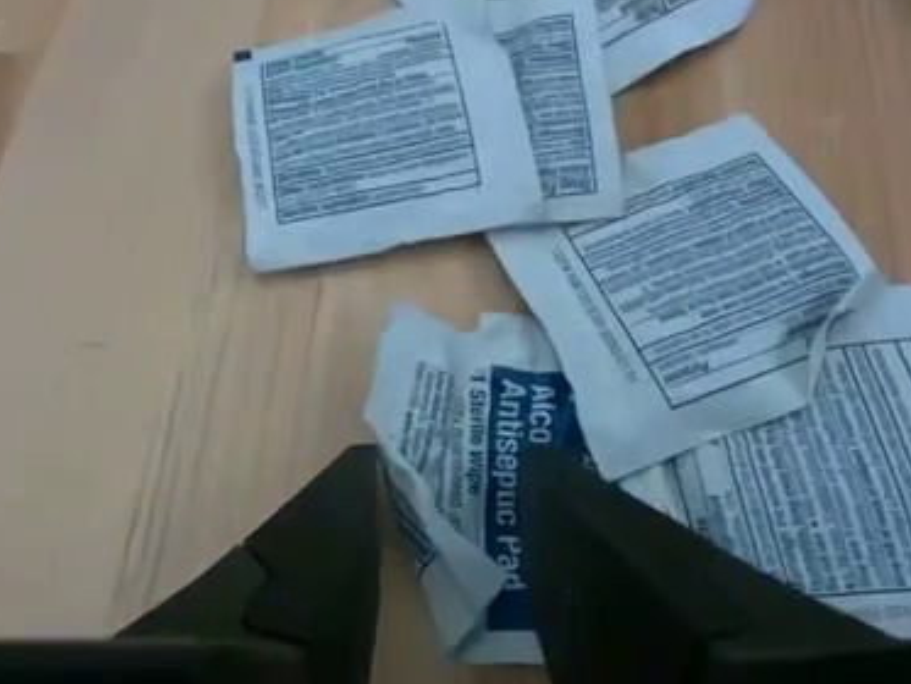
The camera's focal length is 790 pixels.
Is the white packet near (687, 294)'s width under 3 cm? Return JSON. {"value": false}
